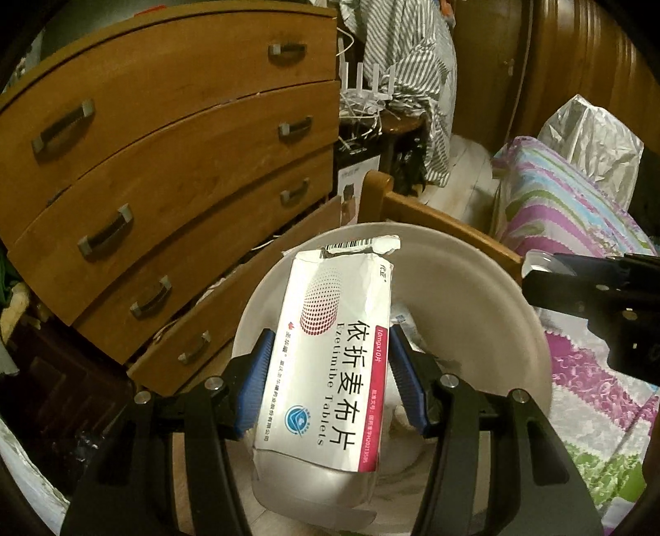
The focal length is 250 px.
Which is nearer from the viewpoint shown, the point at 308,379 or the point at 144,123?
the point at 308,379

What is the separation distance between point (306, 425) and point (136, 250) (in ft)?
1.340

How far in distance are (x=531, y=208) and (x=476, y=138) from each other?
2204mm

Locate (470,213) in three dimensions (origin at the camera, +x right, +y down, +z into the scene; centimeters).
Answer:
(70.5, -30.5, 114.0)

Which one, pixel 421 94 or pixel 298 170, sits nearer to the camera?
pixel 298 170

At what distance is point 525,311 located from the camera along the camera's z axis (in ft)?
0.555

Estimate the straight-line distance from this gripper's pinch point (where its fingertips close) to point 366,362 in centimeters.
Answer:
4.3

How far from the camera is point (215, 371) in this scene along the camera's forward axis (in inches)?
24.53

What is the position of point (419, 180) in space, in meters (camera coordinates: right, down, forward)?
(0.412, -0.443, 1.106)

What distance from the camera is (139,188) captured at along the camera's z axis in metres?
0.283

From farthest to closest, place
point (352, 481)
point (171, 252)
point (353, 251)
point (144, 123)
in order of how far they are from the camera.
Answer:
point (171, 252) > point (144, 123) > point (353, 251) > point (352, 481)

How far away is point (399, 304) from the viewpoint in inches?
11.42

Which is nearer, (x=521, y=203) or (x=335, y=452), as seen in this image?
(x=335, y=452)

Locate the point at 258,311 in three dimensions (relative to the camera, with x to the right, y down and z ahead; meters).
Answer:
(-0.053, 0.027, 0.172)

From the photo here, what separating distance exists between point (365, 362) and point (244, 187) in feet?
1.593

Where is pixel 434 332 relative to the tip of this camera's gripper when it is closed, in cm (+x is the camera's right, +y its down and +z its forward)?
(12.4, 3.7, 15.4)

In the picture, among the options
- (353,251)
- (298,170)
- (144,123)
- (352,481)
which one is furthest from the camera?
(298,170)

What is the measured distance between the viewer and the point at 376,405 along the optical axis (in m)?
0.081

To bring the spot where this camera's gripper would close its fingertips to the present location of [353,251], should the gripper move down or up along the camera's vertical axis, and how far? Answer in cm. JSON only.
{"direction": "up", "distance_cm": 4.6}

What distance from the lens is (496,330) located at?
203 mm

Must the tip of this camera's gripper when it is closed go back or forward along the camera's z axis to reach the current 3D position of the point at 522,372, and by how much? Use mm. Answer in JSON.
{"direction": "forward", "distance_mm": 26}

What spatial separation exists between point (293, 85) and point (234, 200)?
28.0 cm

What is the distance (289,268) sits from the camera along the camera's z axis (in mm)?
197

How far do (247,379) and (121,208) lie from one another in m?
0.366

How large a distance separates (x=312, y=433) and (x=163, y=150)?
409 mm

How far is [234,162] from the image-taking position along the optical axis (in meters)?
0.417

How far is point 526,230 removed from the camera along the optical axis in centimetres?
32.9
